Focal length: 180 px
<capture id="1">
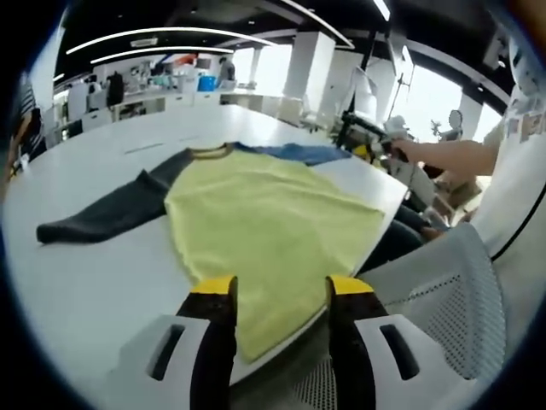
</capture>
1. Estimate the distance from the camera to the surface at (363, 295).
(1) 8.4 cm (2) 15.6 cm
1
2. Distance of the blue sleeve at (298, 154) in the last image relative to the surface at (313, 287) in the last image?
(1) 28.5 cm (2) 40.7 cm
2
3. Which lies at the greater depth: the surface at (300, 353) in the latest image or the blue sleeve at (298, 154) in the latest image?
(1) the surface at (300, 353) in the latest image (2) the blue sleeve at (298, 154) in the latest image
2
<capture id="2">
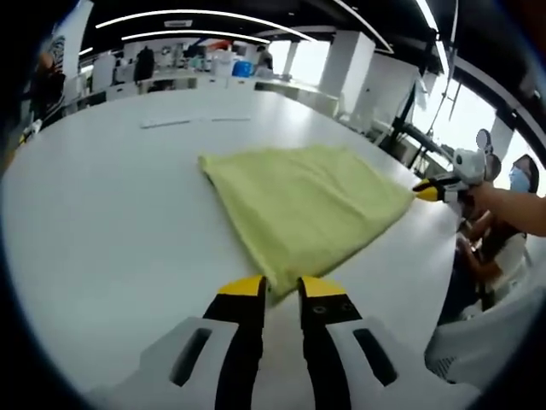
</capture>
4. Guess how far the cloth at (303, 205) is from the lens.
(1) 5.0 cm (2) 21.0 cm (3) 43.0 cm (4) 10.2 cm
2
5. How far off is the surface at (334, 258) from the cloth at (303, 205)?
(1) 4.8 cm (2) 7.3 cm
2
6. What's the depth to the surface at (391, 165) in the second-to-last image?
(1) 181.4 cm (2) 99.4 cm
1
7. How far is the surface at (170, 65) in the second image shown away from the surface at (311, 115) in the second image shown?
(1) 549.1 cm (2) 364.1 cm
1
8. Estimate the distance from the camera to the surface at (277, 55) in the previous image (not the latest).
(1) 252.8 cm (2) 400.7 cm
2
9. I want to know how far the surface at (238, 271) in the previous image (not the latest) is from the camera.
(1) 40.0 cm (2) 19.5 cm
2
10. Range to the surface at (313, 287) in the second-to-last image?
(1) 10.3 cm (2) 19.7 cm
2
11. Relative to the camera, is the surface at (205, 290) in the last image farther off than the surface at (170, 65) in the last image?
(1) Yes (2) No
2
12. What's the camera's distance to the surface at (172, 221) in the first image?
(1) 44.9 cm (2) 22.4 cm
2
